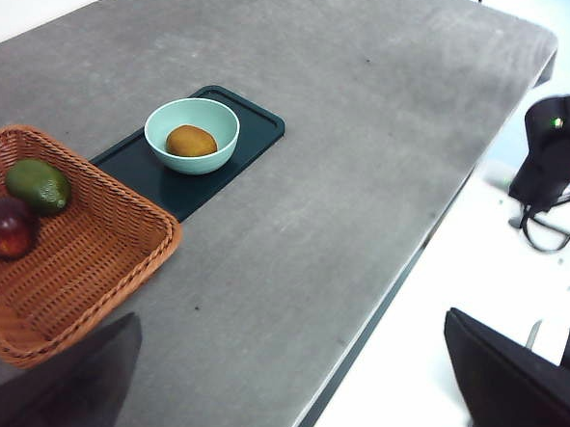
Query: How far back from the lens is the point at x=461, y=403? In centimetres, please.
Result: 42.3 cm
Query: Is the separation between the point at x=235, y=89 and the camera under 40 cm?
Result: nope
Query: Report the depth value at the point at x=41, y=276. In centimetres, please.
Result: 48.1 cm
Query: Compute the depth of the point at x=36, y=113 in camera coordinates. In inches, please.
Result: 26.2 in
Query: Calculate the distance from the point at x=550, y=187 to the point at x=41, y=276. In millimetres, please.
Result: 594 mm
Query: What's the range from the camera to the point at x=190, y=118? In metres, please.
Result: 0.617 m
